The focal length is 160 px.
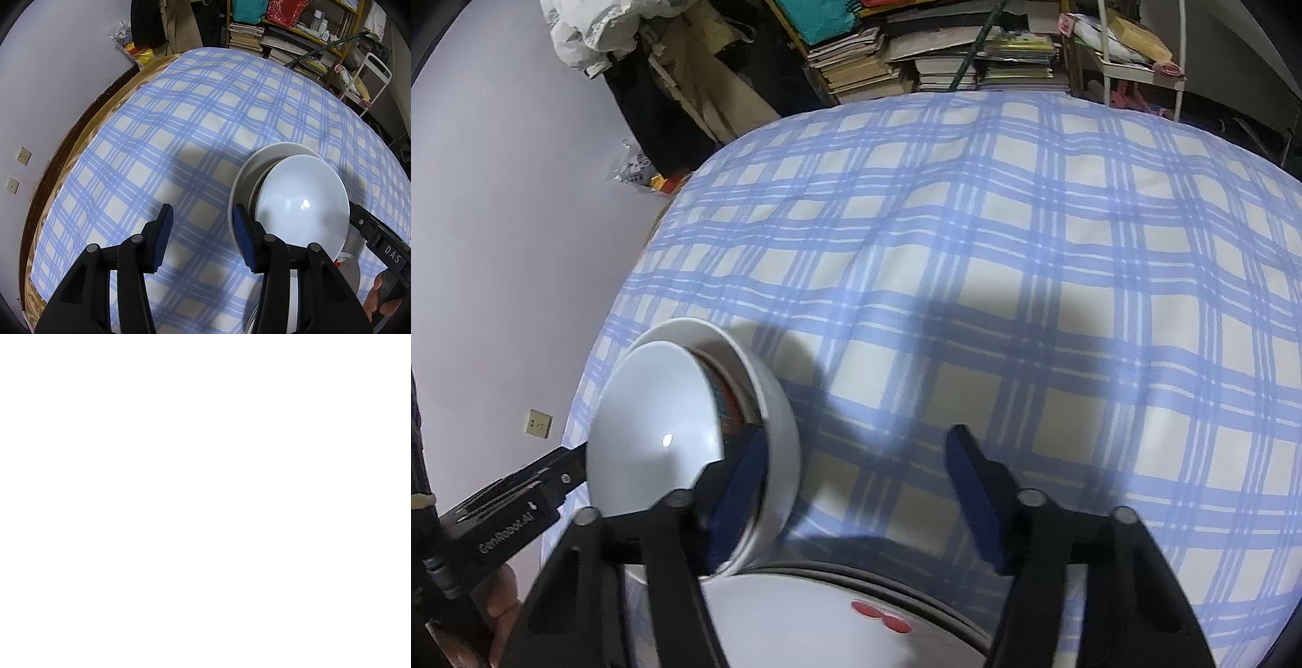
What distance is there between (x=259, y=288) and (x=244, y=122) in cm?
22.6

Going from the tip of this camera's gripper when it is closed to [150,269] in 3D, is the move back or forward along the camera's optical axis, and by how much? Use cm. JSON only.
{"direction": "back", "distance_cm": 6.9}

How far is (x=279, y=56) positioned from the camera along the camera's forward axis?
675 millimetres

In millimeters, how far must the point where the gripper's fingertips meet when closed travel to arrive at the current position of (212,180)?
64

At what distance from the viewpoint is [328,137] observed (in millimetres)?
210

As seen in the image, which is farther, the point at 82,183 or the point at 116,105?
the point at 116,105

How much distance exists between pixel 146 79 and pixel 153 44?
0.612 meters

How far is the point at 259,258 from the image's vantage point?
0.213 ft

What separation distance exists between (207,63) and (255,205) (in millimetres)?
329

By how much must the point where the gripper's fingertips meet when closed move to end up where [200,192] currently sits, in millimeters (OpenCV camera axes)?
(-3, -5, 55)

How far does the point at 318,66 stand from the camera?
59.4cm

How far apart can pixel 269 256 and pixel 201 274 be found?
0.126m

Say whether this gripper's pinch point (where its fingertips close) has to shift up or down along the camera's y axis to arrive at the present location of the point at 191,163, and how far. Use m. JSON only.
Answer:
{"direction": "up", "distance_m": 0.040}

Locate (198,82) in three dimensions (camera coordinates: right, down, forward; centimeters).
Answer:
(-0.8, -15.5, 26.4)

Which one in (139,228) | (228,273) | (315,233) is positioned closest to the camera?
(315,233)

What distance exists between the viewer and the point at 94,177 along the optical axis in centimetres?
20.8

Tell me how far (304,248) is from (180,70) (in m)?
0.366

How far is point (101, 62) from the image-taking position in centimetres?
64.5

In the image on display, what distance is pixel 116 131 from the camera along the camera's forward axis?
0.242 meters

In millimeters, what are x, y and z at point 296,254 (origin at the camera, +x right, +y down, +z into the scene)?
(50, 47, 65)

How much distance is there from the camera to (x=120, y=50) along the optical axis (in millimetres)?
707

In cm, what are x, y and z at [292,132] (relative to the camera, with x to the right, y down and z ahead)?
(14.0, -5.5, 21.8)

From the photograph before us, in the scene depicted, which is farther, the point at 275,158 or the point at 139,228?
the point at 139,228

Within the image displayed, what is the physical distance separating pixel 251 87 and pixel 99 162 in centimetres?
29.8

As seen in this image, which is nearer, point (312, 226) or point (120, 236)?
point (312, 226)

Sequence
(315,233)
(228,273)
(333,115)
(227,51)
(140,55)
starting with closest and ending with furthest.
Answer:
(315,233)
(228,273)
(333,115)
(227,51)
(140,55)

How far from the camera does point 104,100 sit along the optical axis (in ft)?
2.746
